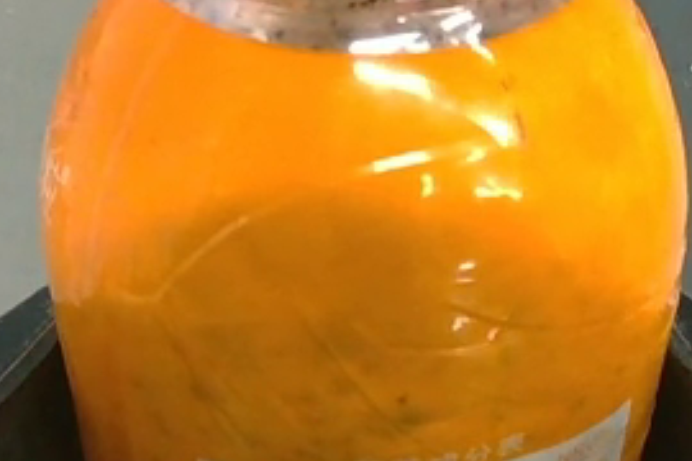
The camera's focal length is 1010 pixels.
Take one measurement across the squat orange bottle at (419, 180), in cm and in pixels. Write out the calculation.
Actual size ≈ 5.5 cm
Opposite edges: (42, 180), (683, 180)
Size in pixels = 683 - 42 = 641 px
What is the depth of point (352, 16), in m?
0.071
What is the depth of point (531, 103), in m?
0.074
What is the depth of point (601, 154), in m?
0.077
